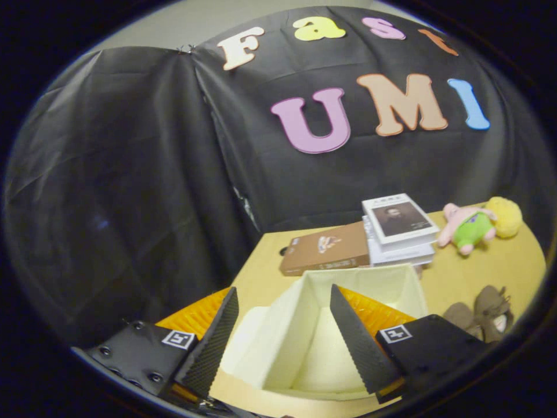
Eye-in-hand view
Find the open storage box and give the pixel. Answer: (378, 283)
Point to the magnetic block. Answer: no magnetic block visible
